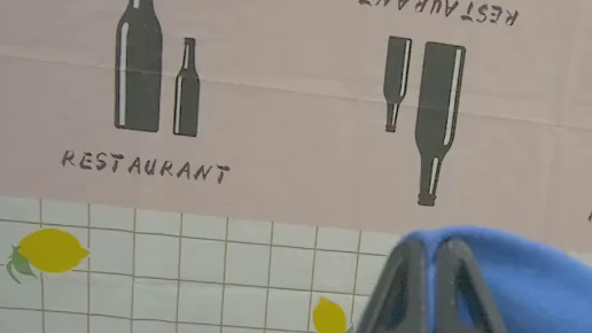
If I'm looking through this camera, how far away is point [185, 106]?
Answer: ~64.4 cm
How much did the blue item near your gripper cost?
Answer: I can't tell its cost from a photo.
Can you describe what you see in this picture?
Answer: A printed covering with a pink area showing dark bottles and the word RESTAURANT, and a white grid area with yellow lemons, lies in view, with a blue object and blurry dark gripper fingers at the lower right.
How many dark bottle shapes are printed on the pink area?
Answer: There are four of them.
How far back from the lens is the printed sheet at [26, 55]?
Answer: ~65.2 cm
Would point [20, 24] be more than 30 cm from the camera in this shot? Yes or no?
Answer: Yes
